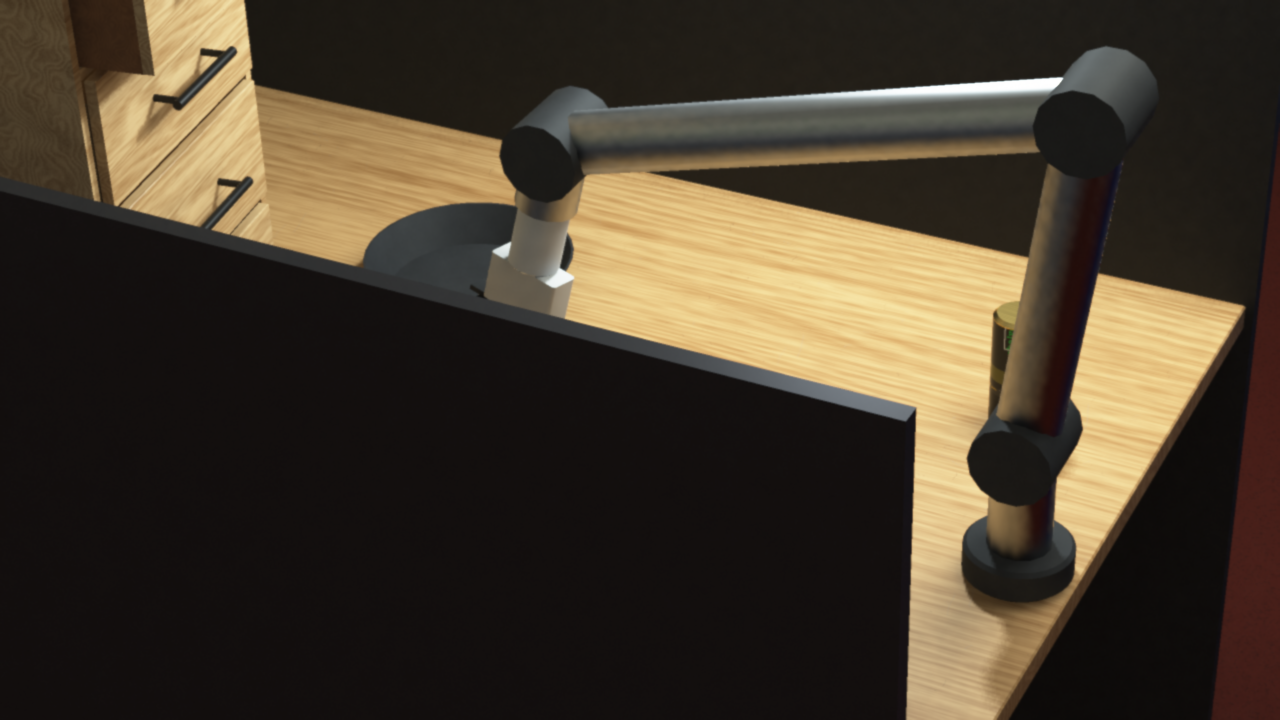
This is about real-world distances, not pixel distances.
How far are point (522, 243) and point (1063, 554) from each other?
60.8cm

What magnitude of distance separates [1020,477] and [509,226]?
0.87 m

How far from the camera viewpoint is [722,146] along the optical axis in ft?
7.99

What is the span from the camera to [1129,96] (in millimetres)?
2223

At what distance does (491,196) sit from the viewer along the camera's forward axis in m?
3.20

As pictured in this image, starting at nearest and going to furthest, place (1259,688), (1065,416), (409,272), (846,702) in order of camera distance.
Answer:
(846,702), (1065,416), (409,272), (1259,688)

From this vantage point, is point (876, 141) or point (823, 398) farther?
point (876, 141)

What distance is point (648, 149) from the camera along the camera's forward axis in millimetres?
2480

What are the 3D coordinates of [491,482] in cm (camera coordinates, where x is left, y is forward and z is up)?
(12.0, 213.2, -9.9)

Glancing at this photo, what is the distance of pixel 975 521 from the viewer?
2.56 metres

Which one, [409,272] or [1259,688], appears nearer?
[409,272]

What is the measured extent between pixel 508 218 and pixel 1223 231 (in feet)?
2.68

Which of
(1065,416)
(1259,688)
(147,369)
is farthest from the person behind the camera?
(1259,688)

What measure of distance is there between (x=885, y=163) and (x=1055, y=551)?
0.70 metres

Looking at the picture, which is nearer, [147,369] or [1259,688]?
[147,369]

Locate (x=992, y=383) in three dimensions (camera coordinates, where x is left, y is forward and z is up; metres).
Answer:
(-0.364, 2.726, -0.024)

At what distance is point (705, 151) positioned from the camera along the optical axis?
244.7cm

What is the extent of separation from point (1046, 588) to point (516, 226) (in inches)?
24.66

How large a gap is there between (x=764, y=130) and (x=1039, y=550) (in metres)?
0.48

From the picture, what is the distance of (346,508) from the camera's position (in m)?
2.23

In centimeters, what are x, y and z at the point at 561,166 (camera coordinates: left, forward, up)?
(7.5, 252.7, 18.5)

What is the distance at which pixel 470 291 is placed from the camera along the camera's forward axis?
3008 millimetres

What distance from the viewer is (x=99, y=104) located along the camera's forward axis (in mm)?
2499
